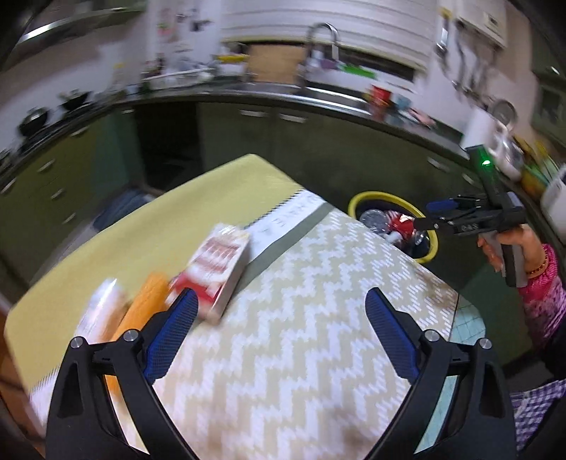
The camera's distance to the point at (215, 72) comes out to 119.8 centimetres.
From the camera, the point at (187, 187) is more distant than the point at (445, 298) by 9.8 centimetres.
In this image, the depth of the point at (241, 275) is roughly 26.6 centimetres.
